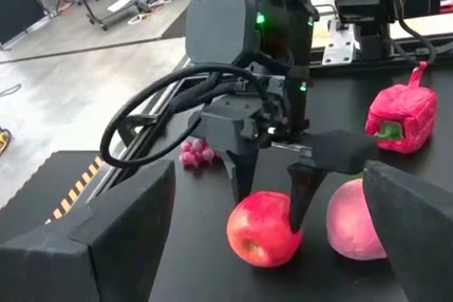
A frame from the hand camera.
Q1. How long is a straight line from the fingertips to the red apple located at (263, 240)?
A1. ~24.5 cm

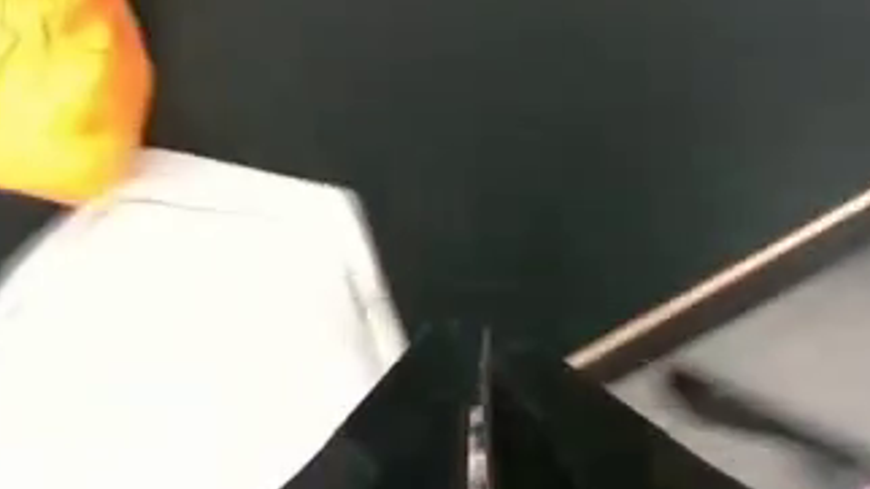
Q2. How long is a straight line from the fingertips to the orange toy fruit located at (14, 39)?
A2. ~12.9 cm

